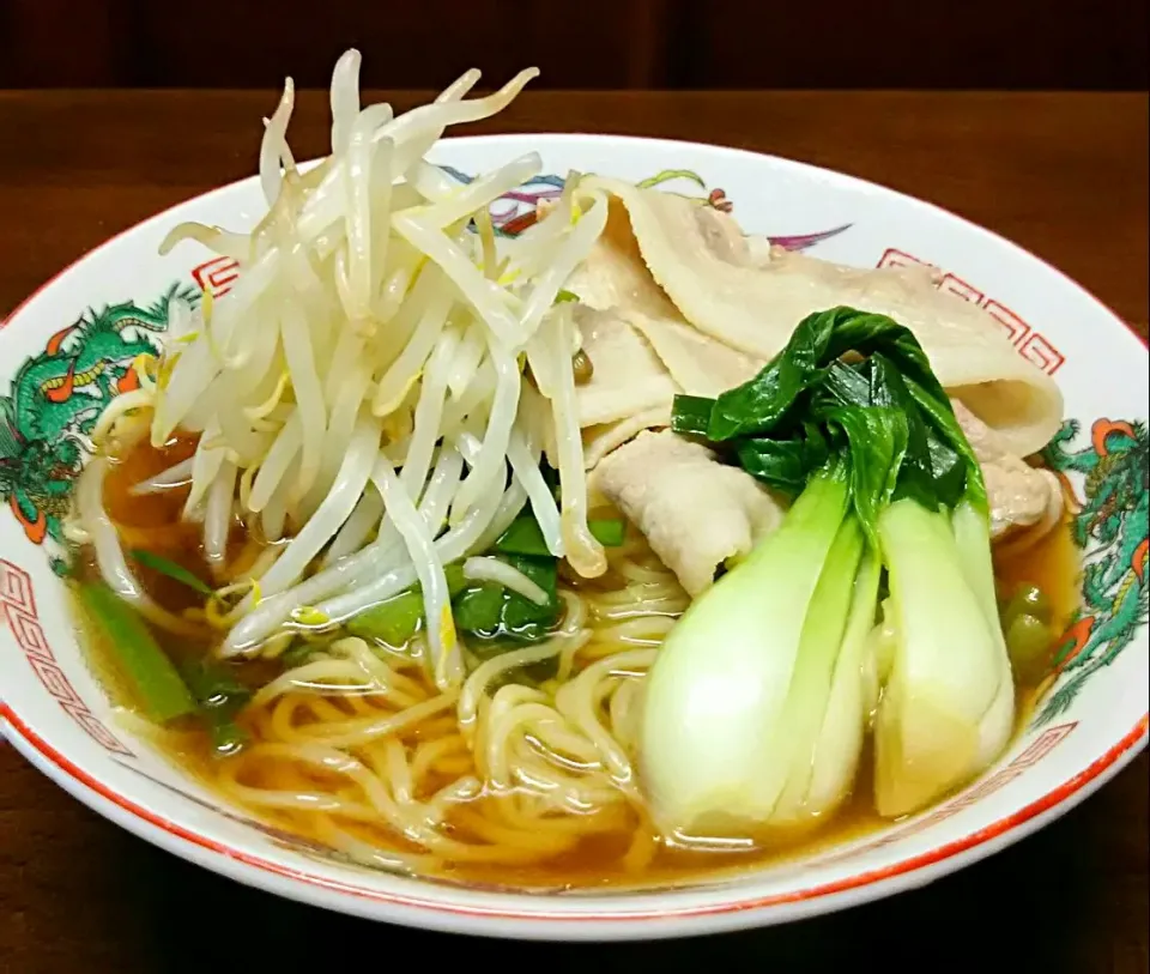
How far back from the lens is the green onion at (138,654)? Tell me briefly. Depth: 0.324 m.
Distance of the bok choy from the lens? Tell me briefly. 0.306 m.
Can you tell if the spot at pixel (526,836) is closer to the camera than the spot at pixel (781,286)? Answer yes or no. Yes.
In this picture, how far from the camera is the pile of bean sprouts? Answer in a sentence. The pile of bean sprouts sits about 0.333 m away.
